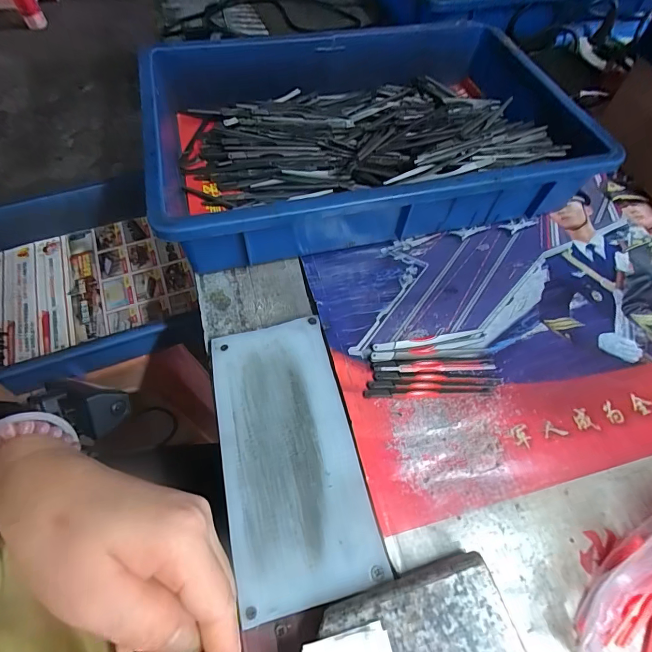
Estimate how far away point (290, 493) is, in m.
0.278
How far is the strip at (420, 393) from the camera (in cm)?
30.7
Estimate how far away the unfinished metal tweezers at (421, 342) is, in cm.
33.3
